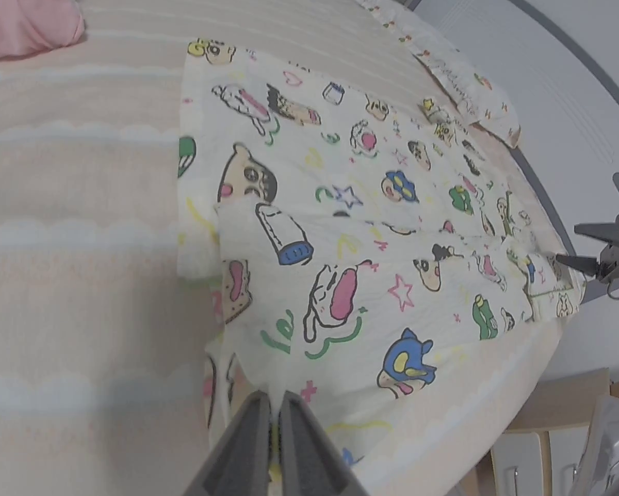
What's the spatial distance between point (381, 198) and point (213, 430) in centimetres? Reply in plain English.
It's about 21.9 cm.
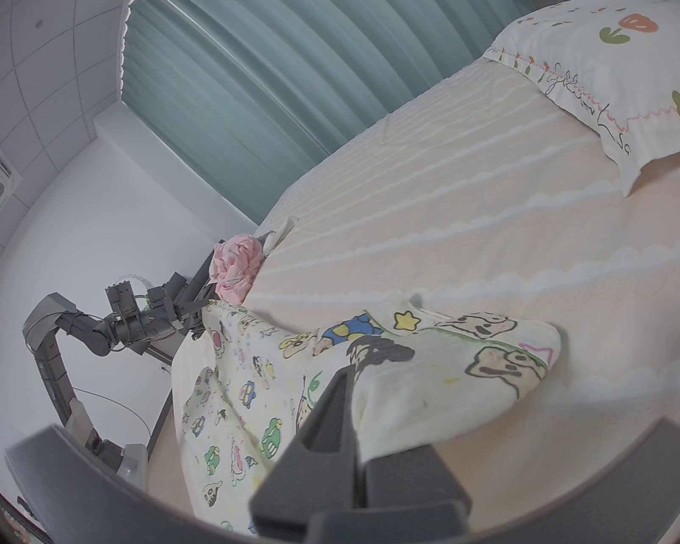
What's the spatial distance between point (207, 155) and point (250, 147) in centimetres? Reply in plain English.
It's about 66.6 cm.
